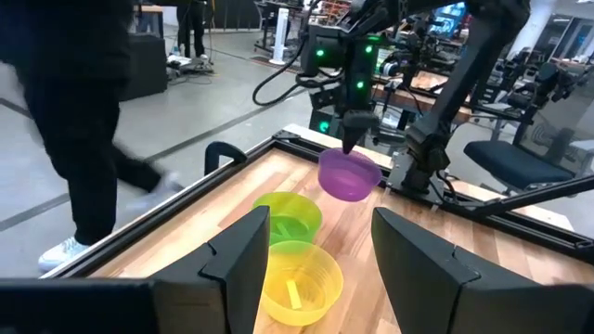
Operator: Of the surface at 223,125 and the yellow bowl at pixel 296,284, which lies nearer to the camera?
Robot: When the surface at 223,125 and the yellow bowl at pixel 296,284 are compared by distance to the camera, the closer is the yellow bowl at pixel 296,284.
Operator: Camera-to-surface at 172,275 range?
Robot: The estimated depth of the surface at 172,275 from the camera is 6.0 centimeters.
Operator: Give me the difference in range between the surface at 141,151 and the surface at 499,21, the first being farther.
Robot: The front-to-back separation from the surface at 499,21 back to the surface at 141,151 is 178.0 centimeters.
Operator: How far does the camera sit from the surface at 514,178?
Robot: Looking through the camera, the surface at 514,178 is about 171.9 centimeters away.
